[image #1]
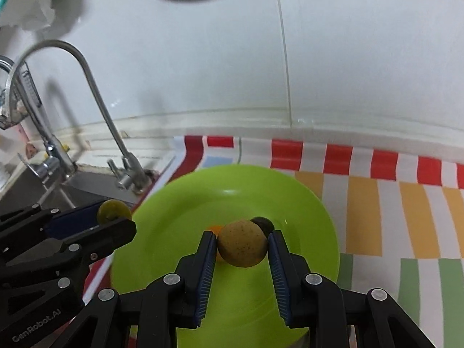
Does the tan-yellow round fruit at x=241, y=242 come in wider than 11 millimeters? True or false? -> true
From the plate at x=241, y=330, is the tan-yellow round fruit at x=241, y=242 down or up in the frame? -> up
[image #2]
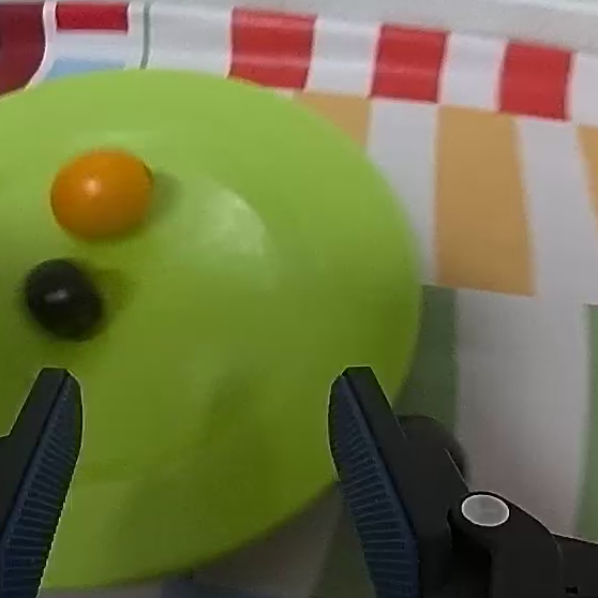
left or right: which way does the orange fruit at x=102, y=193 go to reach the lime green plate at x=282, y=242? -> right
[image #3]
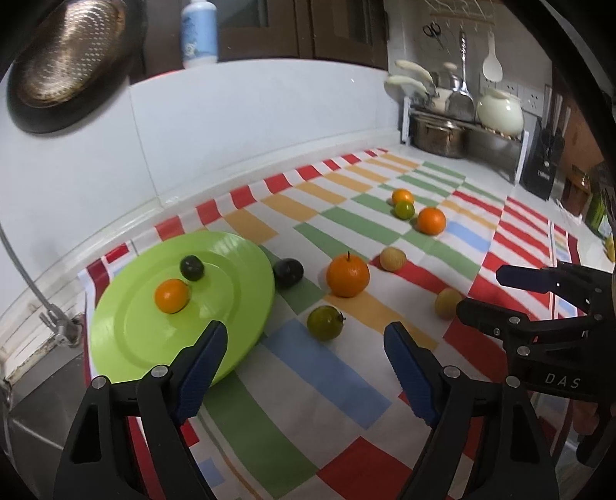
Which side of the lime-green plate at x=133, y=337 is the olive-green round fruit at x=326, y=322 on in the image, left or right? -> right
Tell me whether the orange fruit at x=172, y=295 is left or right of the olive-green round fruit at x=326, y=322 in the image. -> left
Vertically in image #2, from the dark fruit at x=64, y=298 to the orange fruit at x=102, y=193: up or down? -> up
